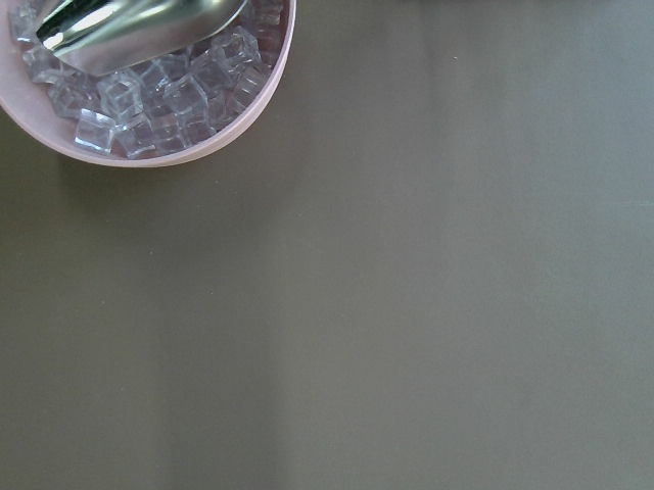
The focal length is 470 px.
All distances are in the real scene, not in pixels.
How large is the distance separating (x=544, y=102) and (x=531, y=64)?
3.2 cm

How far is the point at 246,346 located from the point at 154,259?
100 millimetres

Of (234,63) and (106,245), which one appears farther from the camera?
(106,245)

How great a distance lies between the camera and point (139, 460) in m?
0.364

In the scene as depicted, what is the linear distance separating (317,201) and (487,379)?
190mm

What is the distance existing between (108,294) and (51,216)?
7.8 centimetres

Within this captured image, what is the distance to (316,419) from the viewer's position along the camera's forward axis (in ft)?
1.191

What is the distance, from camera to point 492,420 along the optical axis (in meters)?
0.360

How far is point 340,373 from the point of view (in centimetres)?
36.4

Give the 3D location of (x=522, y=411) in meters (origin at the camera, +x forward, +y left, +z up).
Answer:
(0.360, -0.148, -0.129)

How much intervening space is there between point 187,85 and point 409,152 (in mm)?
171

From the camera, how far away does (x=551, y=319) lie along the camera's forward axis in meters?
0.363

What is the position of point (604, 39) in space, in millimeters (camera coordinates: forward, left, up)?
(374, -219, 162)

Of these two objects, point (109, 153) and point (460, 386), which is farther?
point (460, 386)

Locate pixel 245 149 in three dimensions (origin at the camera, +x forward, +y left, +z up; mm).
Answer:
(375, 66, 75)

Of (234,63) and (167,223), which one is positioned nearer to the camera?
(234,63)

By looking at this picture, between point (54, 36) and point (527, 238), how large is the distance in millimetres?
357

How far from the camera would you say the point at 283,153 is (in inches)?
14.74

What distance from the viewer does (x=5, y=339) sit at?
37.1 cm

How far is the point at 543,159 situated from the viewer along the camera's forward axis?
1.212 feet

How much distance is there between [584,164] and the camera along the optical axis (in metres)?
0.369
